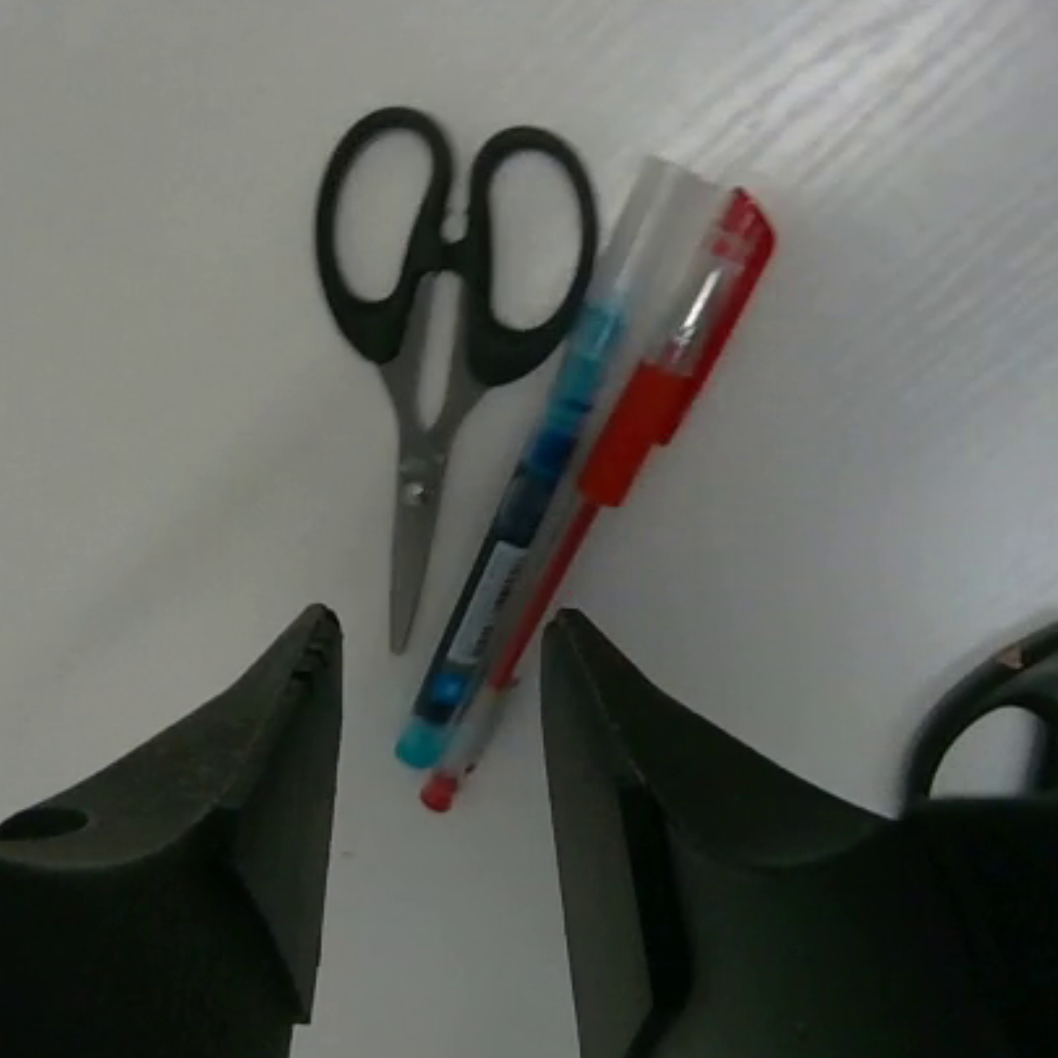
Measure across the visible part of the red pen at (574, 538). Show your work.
True span ≈ 14.8 cm
Opposite edges: (425, 801), (760, 213)
Apparent span = sqrt((760 - 425)^2 + (801 - 213)^2) = 677 px
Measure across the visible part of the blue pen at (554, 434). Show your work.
True span ≈ 14.2 cm
Opposite edges: (402, 761), (680, 167)
Apparent span = sqrt((680 - 402)^2 + (761 - 167)^2) = 656 px
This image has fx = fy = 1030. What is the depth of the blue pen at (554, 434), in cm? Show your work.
Distance = focal length * true span / apparent span = 1030 * 14.2 / 656 = 22.3 cm
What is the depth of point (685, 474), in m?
0.212
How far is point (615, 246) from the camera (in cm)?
20.5
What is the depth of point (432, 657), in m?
0.236
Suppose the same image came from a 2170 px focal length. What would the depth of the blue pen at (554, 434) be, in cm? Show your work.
Distance = focal length * true span / apparent span = 2170 * 14.2 / 656 = 47.0 cm
